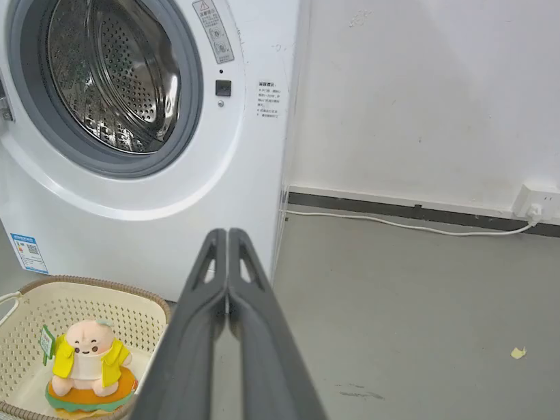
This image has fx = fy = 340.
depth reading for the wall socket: 1040 mm
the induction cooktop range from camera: not found
